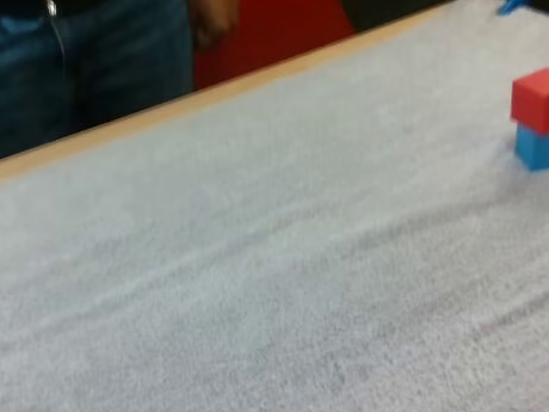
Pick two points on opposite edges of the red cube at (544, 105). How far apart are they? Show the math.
Real size ≈ 5.8 cm
Edges: (543, 134), (547, 69)
Apparent size = √((547 − 543)² + (134 − 69)²) = 65 px
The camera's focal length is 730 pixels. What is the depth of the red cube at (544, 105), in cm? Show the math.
Depth = focal length × real size / apparent size = 730 × 5.8 / 65 = 65.1 cm
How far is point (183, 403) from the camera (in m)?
0.505
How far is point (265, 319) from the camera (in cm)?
55.4
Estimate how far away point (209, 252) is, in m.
0.629
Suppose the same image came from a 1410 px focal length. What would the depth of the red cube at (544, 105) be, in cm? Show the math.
Depth = focal length × real size / apparent size = 1410 × 5.8 / 65 = 125.8 cm
